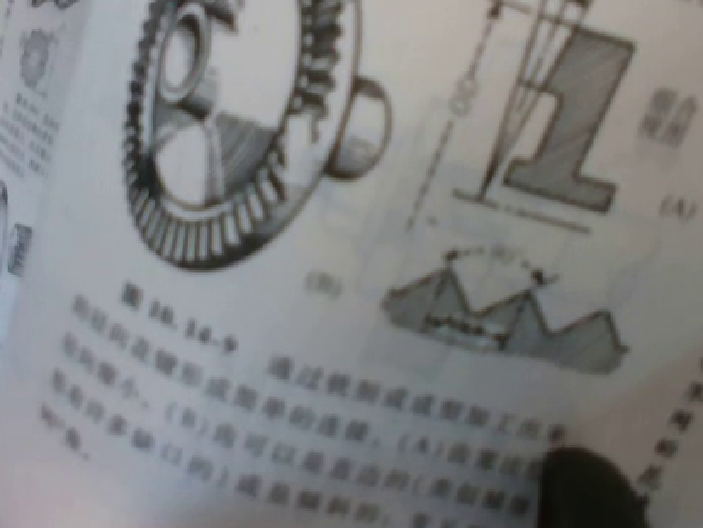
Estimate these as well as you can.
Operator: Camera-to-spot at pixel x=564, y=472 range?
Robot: 111 mm
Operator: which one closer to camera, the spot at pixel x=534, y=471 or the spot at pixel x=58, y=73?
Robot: the spot at pixel x=534, y=471
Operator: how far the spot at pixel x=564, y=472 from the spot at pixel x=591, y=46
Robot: 45 mm
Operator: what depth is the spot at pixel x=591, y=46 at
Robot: 108 mm
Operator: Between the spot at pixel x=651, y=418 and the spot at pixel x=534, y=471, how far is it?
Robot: 14 mm
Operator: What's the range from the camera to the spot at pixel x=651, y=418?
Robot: 115 mm
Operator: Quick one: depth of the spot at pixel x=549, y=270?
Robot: 112 mm
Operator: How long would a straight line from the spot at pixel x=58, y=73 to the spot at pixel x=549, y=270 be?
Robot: 176 mm
